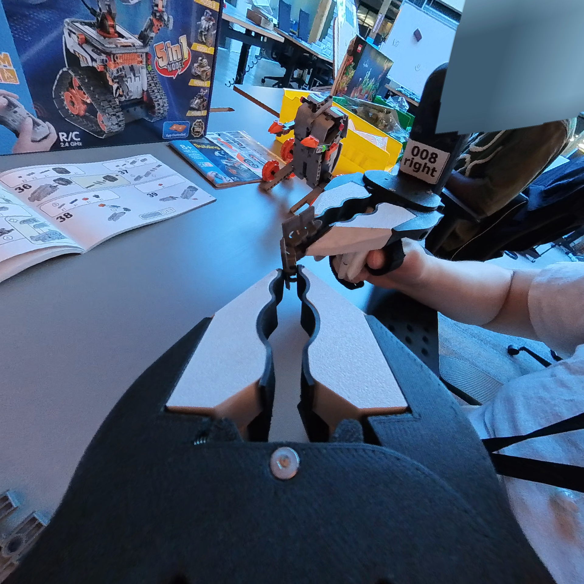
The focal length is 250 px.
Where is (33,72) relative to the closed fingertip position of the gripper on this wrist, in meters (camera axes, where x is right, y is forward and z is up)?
(-0.255, 0.089, 0.202)

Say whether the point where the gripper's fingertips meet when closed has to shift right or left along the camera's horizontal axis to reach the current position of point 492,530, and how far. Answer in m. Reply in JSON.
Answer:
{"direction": "right", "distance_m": 0.037}

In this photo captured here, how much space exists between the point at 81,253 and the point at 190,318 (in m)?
0.115

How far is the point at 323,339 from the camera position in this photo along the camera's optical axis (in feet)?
0.279

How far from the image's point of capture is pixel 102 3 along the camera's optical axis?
0.820 feet

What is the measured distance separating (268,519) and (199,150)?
50.0 centimetres

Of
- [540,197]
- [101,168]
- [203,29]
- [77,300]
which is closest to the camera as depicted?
[77,300]

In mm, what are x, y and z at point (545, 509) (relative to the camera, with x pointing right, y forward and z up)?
(191, 184, -164)

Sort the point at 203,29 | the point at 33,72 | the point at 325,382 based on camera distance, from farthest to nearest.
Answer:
the point at 203,29
the point at 33,72
the point at 325,382

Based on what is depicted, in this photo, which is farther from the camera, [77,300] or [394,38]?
[394,38]

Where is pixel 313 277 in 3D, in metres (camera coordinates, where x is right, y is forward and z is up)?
(0.011, 0.120, 0.007)

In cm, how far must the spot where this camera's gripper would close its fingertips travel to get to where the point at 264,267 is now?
15.9

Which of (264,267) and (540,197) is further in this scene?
(540,197)

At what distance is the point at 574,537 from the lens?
16.6cm

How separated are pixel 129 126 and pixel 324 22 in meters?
6.575

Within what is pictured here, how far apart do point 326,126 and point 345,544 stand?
398 mm

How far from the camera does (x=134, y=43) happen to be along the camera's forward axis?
0.958ft

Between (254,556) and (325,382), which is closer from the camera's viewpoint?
(254,556)

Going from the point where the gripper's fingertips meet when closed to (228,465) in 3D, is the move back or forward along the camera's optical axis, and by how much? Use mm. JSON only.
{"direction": "back", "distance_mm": 103}

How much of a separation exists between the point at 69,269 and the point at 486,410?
460mm

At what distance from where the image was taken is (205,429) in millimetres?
60

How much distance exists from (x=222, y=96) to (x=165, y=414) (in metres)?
0.857

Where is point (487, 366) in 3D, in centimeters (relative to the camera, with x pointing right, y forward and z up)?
(121.2, 151.9, -46.1)

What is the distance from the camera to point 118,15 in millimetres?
266

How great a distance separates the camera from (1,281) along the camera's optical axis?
18.6cm

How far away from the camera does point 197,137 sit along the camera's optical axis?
45.5 centimetres

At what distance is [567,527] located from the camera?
0.563 feet
